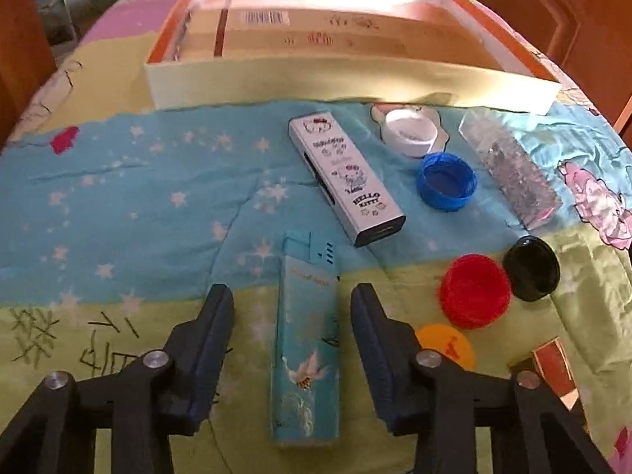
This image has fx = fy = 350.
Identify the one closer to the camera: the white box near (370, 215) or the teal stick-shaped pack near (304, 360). teal stick-shaped pack
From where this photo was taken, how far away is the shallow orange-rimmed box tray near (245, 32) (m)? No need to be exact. 0.25
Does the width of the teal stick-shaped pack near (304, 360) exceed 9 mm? Yep
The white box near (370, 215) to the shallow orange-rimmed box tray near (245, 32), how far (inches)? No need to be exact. 8
